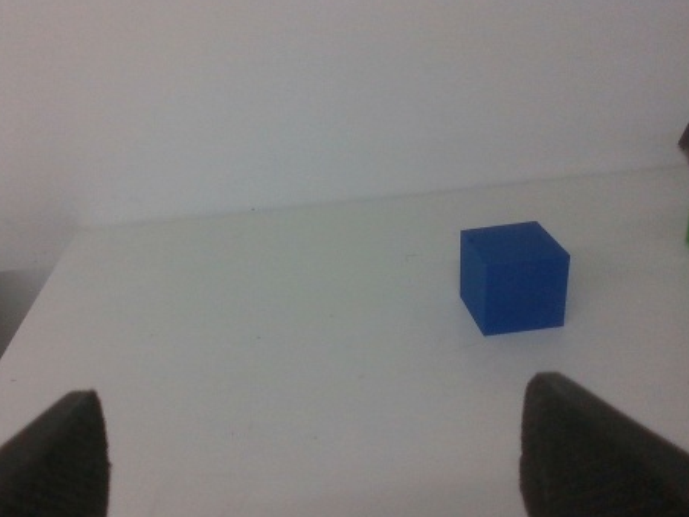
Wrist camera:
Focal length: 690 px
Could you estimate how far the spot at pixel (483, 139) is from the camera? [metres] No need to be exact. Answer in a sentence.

The spot at pixel (483, 139) sits 0.63 m from the camera.

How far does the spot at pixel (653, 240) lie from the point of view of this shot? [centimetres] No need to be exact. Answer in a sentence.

The spot at pixel (653, 240) lies at roughly 54 cm from the camera.

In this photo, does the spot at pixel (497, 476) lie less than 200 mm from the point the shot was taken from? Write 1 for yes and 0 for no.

0

